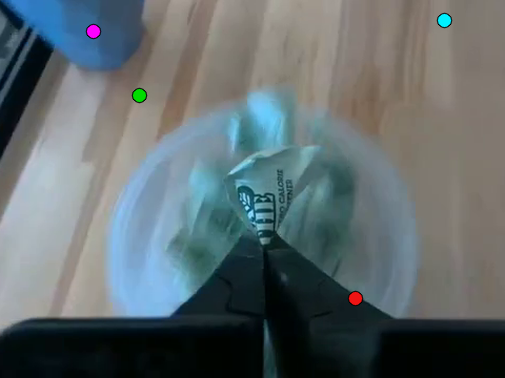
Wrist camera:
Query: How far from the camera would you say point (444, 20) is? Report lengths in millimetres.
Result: 257 mm
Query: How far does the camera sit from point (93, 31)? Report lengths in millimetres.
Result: 242 mm
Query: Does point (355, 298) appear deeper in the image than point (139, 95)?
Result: no
